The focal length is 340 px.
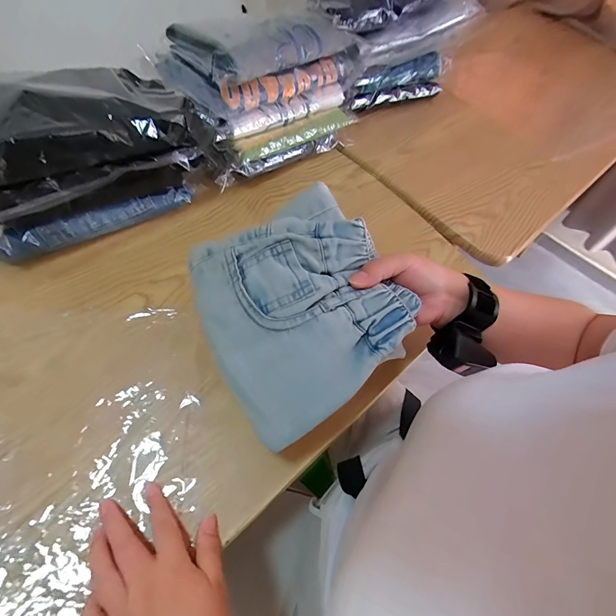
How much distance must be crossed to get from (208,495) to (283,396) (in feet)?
0.441

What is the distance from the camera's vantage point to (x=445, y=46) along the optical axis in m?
0.629

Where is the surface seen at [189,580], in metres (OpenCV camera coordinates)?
(-0.091, 0.209, 0.259)

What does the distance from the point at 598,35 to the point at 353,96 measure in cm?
108.3

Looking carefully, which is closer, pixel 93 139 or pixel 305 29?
pixel 93 139

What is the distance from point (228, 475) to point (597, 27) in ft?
5.292

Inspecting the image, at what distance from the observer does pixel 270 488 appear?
324 millimetres

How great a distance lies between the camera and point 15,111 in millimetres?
333

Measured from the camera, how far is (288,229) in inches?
11.66

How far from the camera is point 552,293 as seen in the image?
5.686 feet

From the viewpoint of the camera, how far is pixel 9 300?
38.8cm

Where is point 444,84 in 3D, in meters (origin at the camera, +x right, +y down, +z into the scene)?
(0.323, -0.527, 0.799)

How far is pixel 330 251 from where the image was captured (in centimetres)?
29.1

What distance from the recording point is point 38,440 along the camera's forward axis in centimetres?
31.8

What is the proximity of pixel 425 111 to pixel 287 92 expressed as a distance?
0.385 m

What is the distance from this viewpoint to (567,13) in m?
1.171

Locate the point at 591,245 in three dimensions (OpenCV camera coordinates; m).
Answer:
(1.221, -0.267, 1.455)

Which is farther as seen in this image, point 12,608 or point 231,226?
point 231,226

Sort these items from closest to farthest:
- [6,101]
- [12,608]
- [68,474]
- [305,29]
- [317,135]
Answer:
[12,608]
[68,474]
[6,101]
[305,29]
[317,135]

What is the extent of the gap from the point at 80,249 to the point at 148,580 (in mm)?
383

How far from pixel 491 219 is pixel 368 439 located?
40.8 cm

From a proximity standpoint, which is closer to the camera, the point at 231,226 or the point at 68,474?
the point at 68,474

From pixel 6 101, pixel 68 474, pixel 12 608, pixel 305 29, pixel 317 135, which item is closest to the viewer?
pixel 12 608
